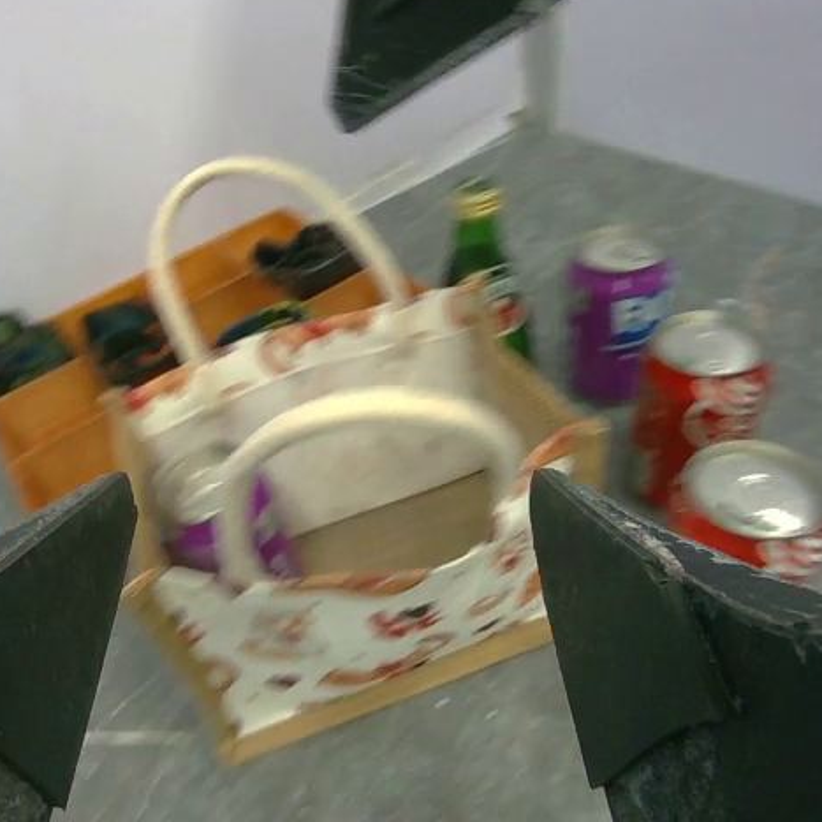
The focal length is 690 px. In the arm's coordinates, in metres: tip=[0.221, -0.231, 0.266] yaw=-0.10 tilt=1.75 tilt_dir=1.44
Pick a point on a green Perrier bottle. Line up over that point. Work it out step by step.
Green Perrier bottle: pixel (479, 254)
Where the gripper would land: below the image
Error right in the image ≈ 0.071 m
Error up in the image ≈ 0.258 m
Image right, in the arm's axes = (cos(yaw), sin(yaw)) = (cos(-0.10), sin(-0.10)) = (0.995, -0.100)
Image up, in the arm's axes = (-sin(yaw), cos(yaw)) = (0.100, 0.995)
Move = error right × image right + error up × image up = 0.071 × (0.995, -0.100) + 0.258 × (0.100, 0.995) = (0.096, 0.250) m
New position = tip + move = (0.221, -0.231) + (0.096, 0.250) = (0.317, 0.019) m
Distance to move = √(0.096² + 0.250²) = 0.268 m
Lined up before the move (within 0.02 m)? 0.268 ≥ 0.02, so no
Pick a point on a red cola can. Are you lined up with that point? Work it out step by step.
Red cola can: pixel (706, 372)
Where the gripper would land: below the image
Error right in the image ≈ 0.170 m
Error up in the image ≈ 0.171 m
Image right, in the arm's axes = (cos(yaw), sin(yaw)) = (cos(-0.10), sin(-0.10)) = (0.995, -0.100)
Image up, in the arm's axes = (-sin(yaw), cos(yaw)) = (0.100, 0.995)
Move = error right × image right + error up × image up = 0.170 × (0.995, -0.100) + 0.171 × (0.100, 0.995) = (0.186, 0.153) m
New position = tip + move = (0.221, -0.231) + (0.186, 0.153) = (0.407, -0.078) m
Distance to move = √(0.186² + 0.153²) = 0.241 m
Lined up (within 0.02 m)? 0.241 ≥ 0.02, so no
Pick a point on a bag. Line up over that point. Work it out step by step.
Bag: pixel (396, 477)
Where the gripper would land: below the image
Error right in the image ≈ 0.003 m
Error up in the image ≈ 0.206 m
Image right, in the arm's axes = (cos(yaw), sin(yaw)) = (cos(-0.10), sin(-0.10)) = (0.995, -0.100)
Image up, in the arm's axes = (-sin(yaw), cos(yaw)) = (0.100, 0.995)
Move = error right × image right + error up × image up = 0.003 × (0.995, -0.100) + 0.206 × (0.100, 0.995) = (0.024, 0.205) m
New position = tip + move = (0.221, -0.231) + (0.024, 0.205) = (0.245, -0.026) m
Distance to move = √(0.024² + 0.205²) = 0.206 m
Lined up before the move (within 0.02 m)? 0.206 ≥ 0.02, so no
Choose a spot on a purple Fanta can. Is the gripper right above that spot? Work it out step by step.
Purple Fanta can: pixel (620, 277)
Where the gripper would land: below the image
Error right in the image ≈ 0.158 m
Error up in the image ≈ 0.270 m
Image right, in the arm's axes = (cos(yaw), sin(yaw)) = (cos(-0.10), sin(-0.10)) = (0.995, -0.100)
Image up, in the arm's axes = (-sin(yaw), cos(yaw)) = (0.100, 0.995)
Move = error right × image right + error up × image up = 0.158 × (0.995, -0.100) + 0.270 × (0.100, 0.995) = (0.184, 0.253) m
New position = tip + move = (0.221, -0.231) + (0.184, 0.253) = (0.405, 0.022) m
Distance to move = √(0.184² + 0.253²) = 0.313 m
Lined up (within 0.02 m)? 0.313 ≥ 0.02, so no
